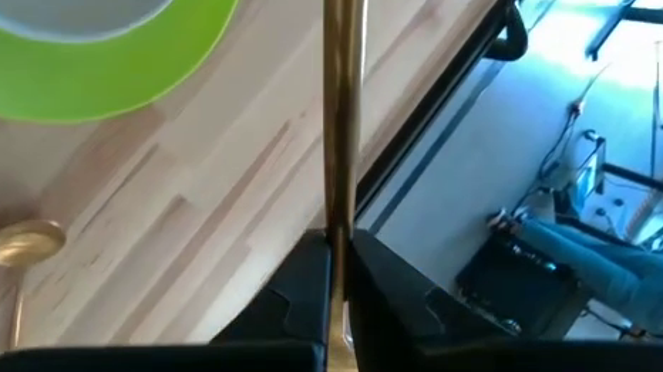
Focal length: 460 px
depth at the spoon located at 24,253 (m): 0.316
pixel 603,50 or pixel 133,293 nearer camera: pixel 133,293
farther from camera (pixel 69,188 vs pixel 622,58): pixel 622,58
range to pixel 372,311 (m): 0.078
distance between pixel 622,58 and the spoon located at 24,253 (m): 4.009
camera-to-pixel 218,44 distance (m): 0.372
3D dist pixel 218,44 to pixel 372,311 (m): 0.340
